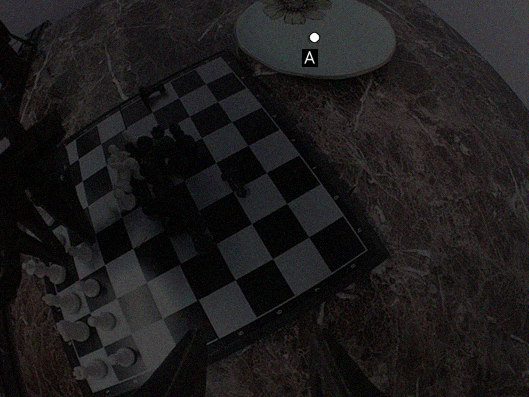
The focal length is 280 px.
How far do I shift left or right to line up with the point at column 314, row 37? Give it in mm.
69 mm right
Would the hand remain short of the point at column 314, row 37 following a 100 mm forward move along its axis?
Yes
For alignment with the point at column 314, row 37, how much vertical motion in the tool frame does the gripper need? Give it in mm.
135 mm up
